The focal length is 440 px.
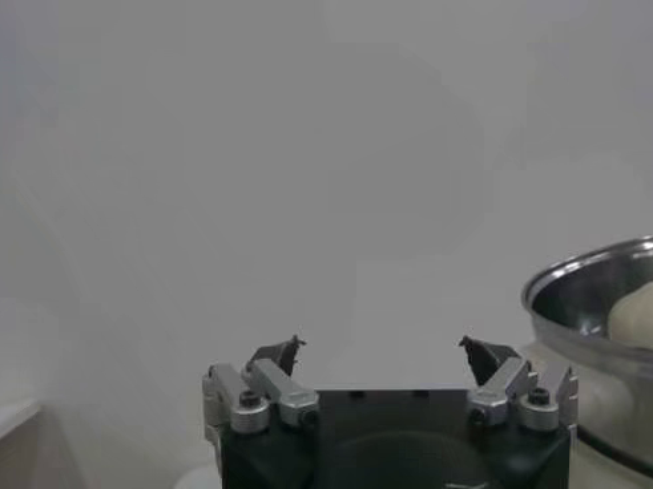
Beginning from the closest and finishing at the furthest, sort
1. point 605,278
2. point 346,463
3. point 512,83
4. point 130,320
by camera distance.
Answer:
1. point 346,463
2. point 605,278
3. point 512,83
4. point 130,320

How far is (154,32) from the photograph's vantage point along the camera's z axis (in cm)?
58.4

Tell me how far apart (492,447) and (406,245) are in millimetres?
492

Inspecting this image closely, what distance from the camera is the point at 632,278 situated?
37.4 centimetres

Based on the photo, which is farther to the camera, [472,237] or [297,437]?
[472,237]

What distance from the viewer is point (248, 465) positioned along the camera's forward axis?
0.438ft

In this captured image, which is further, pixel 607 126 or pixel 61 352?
pixel 61 352

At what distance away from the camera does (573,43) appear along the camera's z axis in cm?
56.3

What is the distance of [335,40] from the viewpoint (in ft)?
1.892

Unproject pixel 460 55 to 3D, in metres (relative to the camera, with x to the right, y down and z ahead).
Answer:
(0.180, -0.254, 0.574)

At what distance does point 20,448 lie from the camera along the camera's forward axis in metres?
0.687

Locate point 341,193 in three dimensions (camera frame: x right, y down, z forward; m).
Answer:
(0.021, -0.071, 0.610)

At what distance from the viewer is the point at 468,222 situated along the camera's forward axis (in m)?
0.610

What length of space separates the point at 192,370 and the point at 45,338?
214 mm

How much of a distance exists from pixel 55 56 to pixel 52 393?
0.476 metres

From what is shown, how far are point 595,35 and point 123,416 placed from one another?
0.865 m

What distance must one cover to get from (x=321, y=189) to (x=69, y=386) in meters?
0.472

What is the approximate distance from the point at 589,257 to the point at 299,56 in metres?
0.428

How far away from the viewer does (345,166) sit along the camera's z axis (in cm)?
60.4

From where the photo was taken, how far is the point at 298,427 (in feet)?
0.494

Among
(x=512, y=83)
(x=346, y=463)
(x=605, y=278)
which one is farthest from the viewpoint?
(x=512, y=83)

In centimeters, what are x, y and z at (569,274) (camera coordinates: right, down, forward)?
(21.5, 2.6, 37.1)
